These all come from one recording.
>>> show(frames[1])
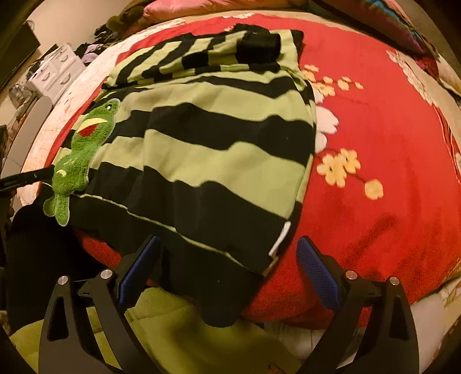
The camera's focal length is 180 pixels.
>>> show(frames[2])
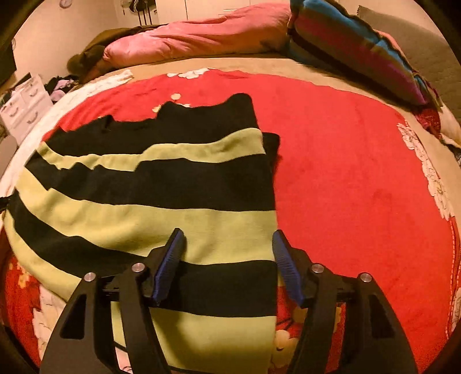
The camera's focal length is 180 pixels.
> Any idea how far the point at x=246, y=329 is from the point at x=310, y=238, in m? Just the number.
0.084
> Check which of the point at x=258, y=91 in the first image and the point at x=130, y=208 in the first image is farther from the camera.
point at x=258, y=91 in the first image
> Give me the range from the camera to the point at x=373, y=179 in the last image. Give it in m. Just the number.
0.151
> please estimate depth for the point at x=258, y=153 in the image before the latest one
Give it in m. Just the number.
0.134
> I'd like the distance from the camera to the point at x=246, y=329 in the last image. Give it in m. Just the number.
0.078
